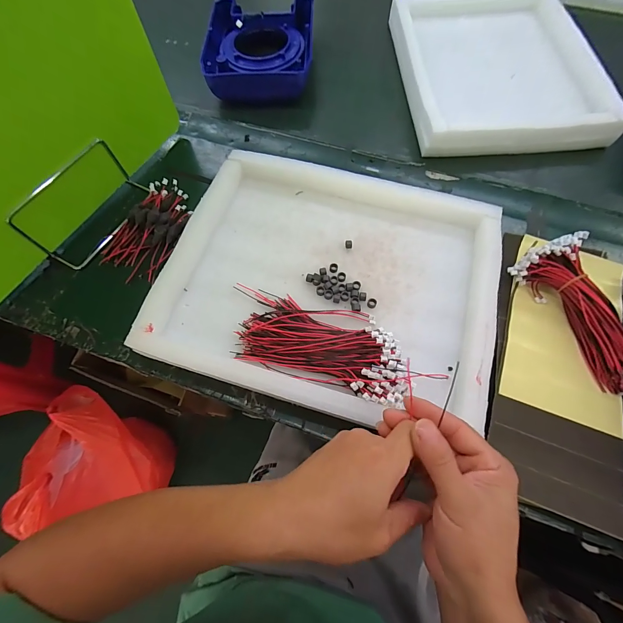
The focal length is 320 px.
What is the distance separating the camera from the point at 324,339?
0.336 meters

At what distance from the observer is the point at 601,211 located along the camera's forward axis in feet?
1.404

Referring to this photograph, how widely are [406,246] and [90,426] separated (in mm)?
862

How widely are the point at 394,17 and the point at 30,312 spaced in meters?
0.713

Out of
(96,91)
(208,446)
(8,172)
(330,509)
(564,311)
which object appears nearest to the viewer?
(330,509)

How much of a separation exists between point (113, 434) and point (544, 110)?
1094 millimetres

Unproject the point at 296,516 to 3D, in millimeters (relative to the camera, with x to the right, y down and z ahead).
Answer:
(-10, 127, 204)

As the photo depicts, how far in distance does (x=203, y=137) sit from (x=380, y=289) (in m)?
0.367

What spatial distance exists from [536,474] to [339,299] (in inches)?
10.09

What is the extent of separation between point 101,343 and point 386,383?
1.026 ft

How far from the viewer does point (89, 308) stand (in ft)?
1.289

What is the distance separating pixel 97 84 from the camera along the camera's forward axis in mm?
412

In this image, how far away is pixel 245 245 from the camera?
399 millimetres

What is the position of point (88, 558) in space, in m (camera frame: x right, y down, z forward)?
(-0.152, 0.168, 0.226)

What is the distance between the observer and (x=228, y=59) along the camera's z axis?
0.509m

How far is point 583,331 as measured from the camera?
1.135 ft

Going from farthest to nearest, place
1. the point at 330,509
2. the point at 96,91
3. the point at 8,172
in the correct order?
the point at 96,91
the point at 8,172
the point at 330,509

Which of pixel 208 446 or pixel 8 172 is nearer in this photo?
pixel 8 172

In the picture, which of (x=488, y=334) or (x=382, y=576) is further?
(x=382, y=576)

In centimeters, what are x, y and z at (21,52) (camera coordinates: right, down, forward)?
(-28.8, -25.7, 31.5)

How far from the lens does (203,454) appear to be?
3.266 ft

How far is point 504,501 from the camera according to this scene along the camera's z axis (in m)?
0.213

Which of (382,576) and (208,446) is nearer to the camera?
(382,576)
